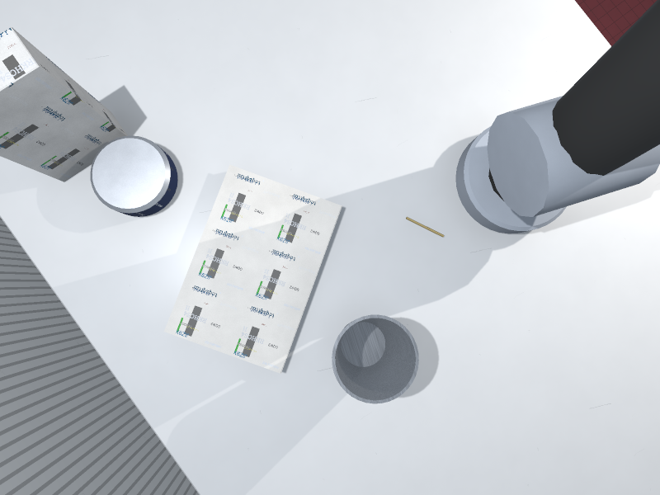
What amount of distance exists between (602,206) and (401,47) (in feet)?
1.013

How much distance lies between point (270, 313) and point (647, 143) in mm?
366

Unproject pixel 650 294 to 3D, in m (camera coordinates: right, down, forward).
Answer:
(0.380, 0.056, 0.517)

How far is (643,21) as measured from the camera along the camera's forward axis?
25.6cm

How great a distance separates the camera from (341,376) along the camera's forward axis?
40.8 centimetres

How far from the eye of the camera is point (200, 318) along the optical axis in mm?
476

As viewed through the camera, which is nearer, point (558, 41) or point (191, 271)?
point (191, 271)

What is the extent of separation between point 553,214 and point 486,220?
7.4 centimetres

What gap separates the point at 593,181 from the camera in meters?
0.363

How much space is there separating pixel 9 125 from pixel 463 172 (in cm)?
43.8

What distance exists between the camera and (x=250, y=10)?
523 millimetres

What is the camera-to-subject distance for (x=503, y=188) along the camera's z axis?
426 mm

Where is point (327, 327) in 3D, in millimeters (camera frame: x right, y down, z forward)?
(-3, 92, 498)

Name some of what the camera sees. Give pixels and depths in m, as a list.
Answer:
- book [253, 269]: 0.483 m
- box [48, 113]: 0.385 m
- cup [374, 359]: 0.493 m
- can [134, 176]: 0.466 m

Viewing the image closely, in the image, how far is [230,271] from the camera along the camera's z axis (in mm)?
482

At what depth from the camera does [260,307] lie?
480mm

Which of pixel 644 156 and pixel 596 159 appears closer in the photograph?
pixel 596 159
